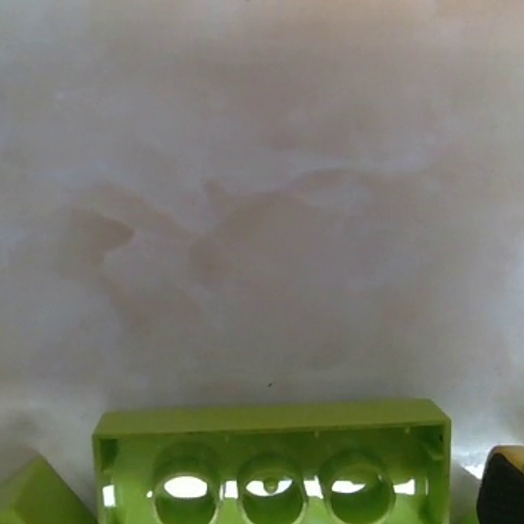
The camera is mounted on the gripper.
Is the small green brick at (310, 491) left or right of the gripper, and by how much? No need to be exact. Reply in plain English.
Around 17 mm right.
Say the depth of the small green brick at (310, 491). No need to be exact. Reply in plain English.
It's roughly 111 mm from the lens.
